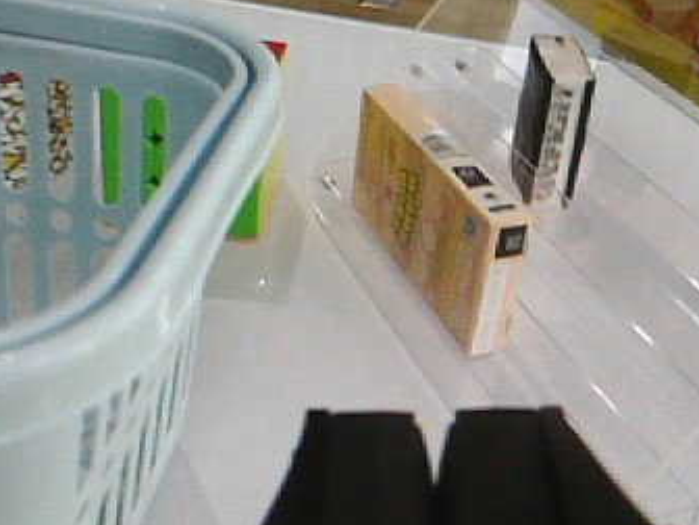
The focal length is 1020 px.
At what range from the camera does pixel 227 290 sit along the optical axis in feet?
1.854

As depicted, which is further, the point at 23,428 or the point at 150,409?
the point at 150,409

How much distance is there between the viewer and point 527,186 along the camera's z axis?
51.0 centimetres

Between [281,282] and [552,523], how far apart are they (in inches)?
19.14

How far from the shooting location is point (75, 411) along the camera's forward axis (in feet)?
0.782

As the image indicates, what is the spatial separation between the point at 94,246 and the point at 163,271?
0.194 m

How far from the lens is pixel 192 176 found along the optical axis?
303mm

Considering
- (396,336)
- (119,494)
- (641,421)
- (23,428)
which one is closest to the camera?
(23,428)

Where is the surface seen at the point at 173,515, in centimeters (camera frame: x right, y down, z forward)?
(-7.2, 10.3, 43.4)

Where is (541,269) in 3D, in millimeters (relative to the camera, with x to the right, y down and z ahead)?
(114, 4, 604)

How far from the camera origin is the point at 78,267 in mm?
451

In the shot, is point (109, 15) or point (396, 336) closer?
point (109, 15)

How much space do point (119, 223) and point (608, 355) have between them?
0.877 ft

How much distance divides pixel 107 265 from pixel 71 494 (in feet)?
0.249

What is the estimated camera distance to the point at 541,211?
513 mm

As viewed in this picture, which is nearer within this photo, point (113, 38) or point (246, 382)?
point (113, 38)

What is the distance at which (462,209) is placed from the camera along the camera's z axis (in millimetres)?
503

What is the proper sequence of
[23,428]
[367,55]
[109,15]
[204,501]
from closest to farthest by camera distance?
[23,428]
[109,15]
[204,501]
[367,55]

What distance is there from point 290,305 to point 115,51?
198 mm

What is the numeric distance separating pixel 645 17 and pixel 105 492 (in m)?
0.329

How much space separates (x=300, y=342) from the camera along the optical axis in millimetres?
533

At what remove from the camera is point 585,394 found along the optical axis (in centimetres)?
51.8

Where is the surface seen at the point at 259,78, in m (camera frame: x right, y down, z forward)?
(-0.032, -0.065, 0.360)
